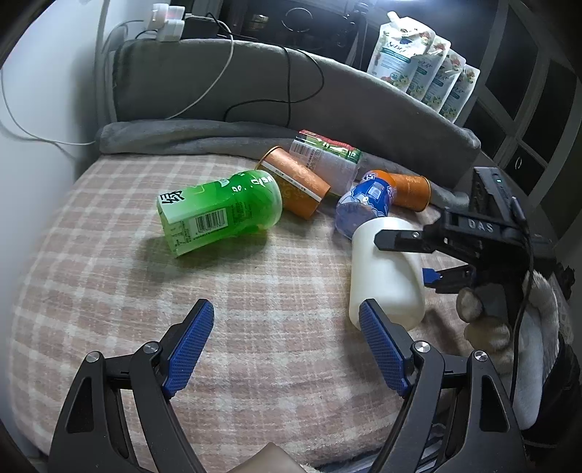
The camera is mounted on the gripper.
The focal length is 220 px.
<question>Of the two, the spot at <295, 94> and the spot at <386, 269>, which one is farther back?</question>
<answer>The spot at <295, 94>.</answer>
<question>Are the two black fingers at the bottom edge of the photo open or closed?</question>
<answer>They are open.</answer>
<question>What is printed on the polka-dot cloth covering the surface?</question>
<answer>The cloth is not polka-dot; it has a checked pattern.</answer>
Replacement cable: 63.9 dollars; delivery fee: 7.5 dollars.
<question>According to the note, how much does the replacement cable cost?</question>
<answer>The replacement cable costs 63.9 dollars.</answer>
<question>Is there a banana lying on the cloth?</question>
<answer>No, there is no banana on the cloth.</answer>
